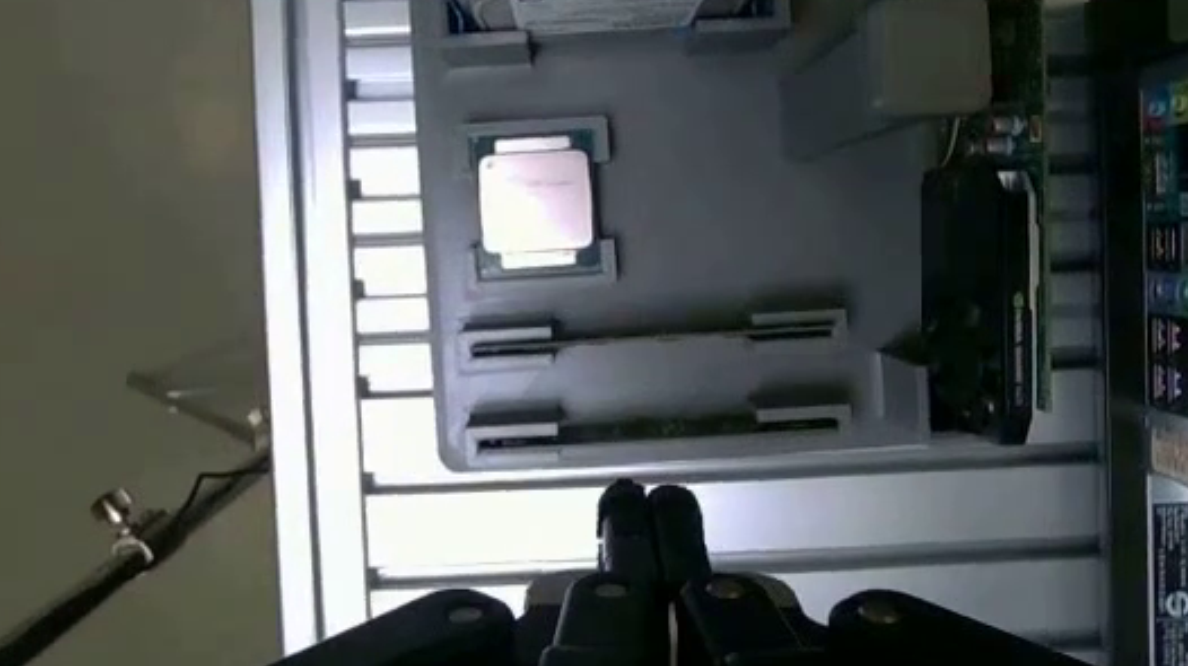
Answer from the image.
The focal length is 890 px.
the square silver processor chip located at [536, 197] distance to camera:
33.6 cm
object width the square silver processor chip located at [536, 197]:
4.3 cm
